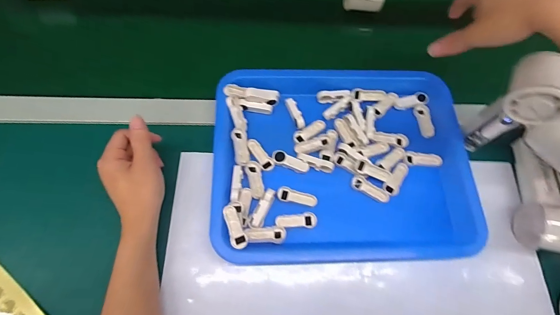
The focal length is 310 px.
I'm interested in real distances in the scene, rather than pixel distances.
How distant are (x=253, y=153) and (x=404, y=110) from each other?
23.6 cm

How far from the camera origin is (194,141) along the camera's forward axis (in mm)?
473

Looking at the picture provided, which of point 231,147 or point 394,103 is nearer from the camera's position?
point 231,147

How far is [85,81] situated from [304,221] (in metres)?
0.626

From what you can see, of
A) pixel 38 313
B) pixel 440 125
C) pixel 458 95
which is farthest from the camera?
pixel 458 95

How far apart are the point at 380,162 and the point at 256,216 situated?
0.608 feet

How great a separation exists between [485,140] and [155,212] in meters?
0.438

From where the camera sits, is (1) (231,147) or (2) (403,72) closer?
(1) (231,147)

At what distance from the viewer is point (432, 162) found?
0.431 metres

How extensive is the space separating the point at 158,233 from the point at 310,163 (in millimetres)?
208

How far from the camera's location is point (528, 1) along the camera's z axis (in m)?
0.257

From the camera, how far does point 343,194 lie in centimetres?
40.8

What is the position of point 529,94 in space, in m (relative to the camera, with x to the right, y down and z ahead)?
(0.260, -0.066, 0.322)

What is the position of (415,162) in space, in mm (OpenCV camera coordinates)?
(190, 7, 433)

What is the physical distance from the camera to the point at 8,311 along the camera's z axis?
1.110ft

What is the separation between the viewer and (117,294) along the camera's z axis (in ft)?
1.028

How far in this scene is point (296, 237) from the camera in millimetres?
375

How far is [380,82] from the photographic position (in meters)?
0.487

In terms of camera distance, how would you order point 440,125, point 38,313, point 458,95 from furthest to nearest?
point 458,95, point 440,125, point 38,313

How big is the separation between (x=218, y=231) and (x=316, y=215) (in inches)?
4.88

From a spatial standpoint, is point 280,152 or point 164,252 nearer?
point 164,252

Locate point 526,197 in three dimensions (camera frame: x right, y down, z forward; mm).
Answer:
(323, 53, 405)

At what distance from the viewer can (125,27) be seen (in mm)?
699
